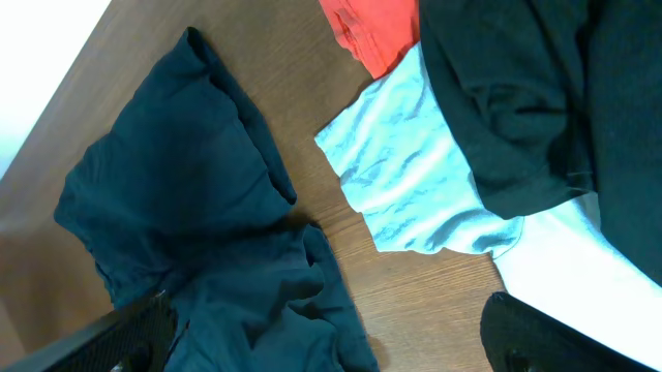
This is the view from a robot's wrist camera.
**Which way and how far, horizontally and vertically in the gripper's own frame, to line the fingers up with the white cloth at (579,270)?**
19.2 centimeters right, then 9.4 centimeters down

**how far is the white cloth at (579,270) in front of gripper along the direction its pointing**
approximately 13.4 centimeters

